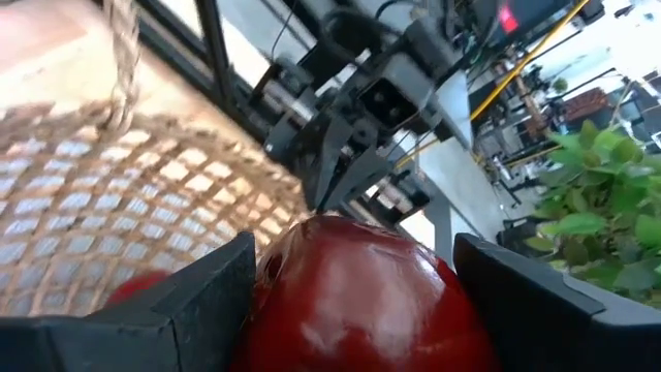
Along the optical axis, what's the offset from the spot at [599, 199] to the spot at [605, 103]? Tell me briefly.
Roughly 368.6 cm farther from the camera.

Given the spot at [149, 117] and the spot at [244, 52], return the one farther from the camera. Answer in a sentence.
The spot at [244, 52] is further.

Of the spot at [547, 213] and the spot at [45, 326], which lies nearer to the camera? Answer in a sentence.
The spot at [45, 326] is nearer.

Work out how far the spot at [255, 357] is from the camera's viewpoint. Tell me briefly.
Looks like 7.7 cm.

Checking: how far is the spot at [244, 52] from the spot at [255, 357]? Answer in a sentence.
That's roughly 59.7 cm.

What is the distance between the spot at [149, 117] and the spot at [45, 326], measured point to point? Tell me briefly.
~18.1 cm

